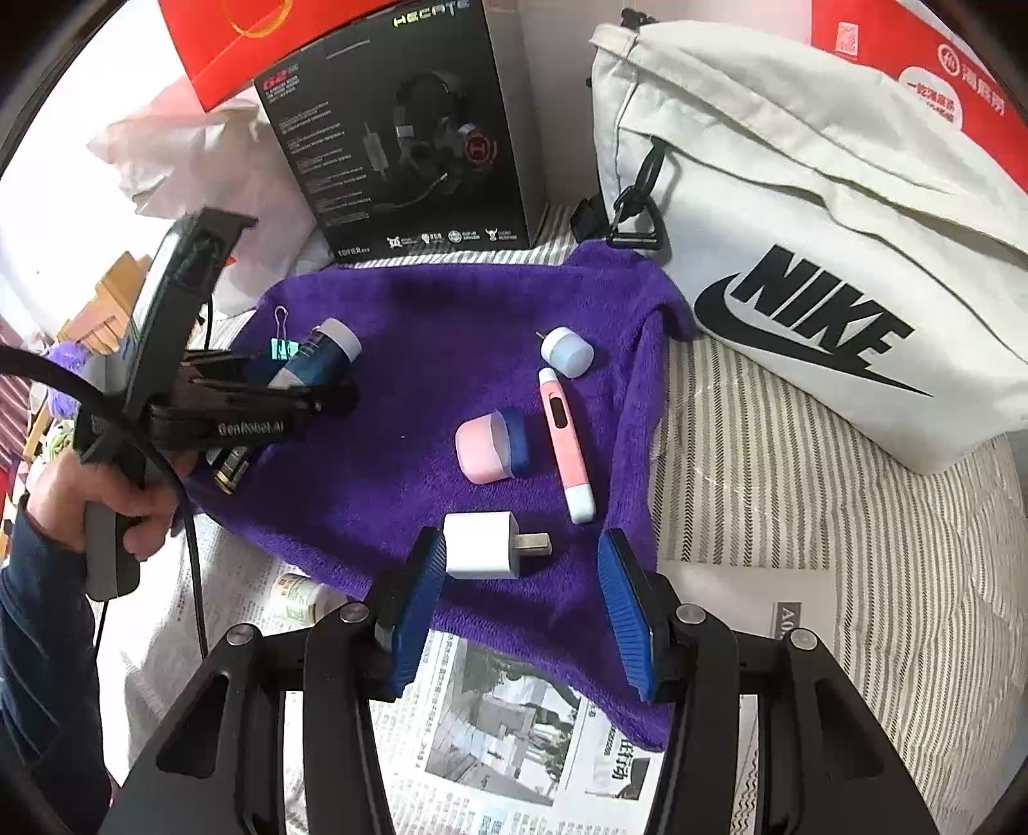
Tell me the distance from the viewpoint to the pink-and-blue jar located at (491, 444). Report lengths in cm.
18.9 centimeters
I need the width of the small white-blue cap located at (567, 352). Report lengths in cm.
3.0 centimeters
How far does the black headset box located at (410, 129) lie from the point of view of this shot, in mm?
224 millimeters
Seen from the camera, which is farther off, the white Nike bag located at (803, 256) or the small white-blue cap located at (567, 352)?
the small white-blue cap
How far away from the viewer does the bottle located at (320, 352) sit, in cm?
23.4 centimeters
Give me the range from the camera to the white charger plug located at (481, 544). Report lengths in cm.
15.6 centimeters
